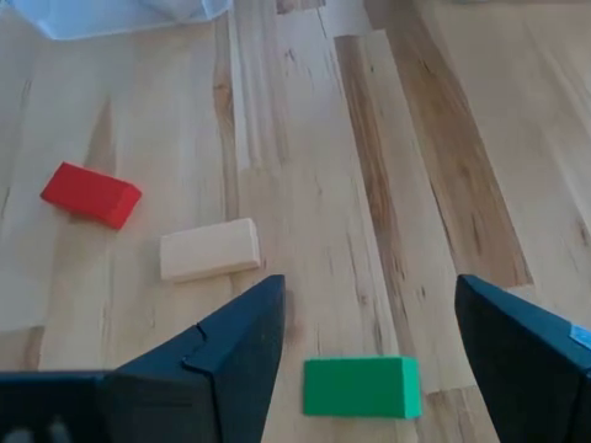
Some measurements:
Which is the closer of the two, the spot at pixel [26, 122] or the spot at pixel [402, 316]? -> spot at pixel [402, 316]
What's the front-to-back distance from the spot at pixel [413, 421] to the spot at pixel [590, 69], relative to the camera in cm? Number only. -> 6.7
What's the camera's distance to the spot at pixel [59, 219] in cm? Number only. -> 30.8
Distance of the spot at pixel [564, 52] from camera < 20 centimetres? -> Nope
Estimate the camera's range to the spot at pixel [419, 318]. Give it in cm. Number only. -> 23.2
